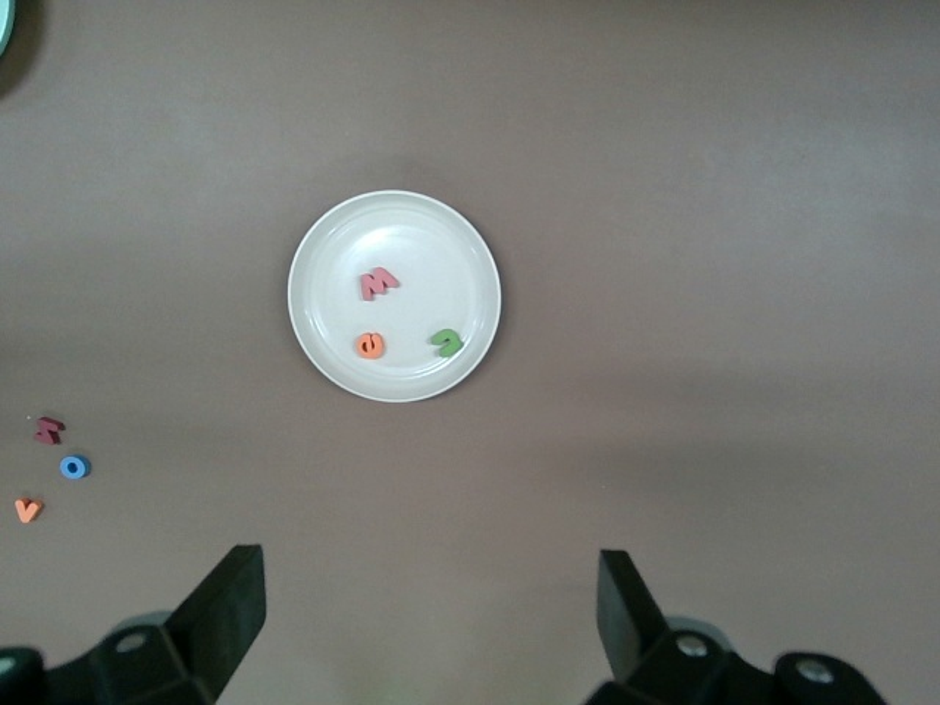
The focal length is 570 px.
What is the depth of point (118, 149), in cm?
52.8
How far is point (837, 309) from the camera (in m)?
0.561
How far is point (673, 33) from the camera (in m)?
0.512
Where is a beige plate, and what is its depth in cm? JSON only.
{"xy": [316, 316], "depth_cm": 54.9}
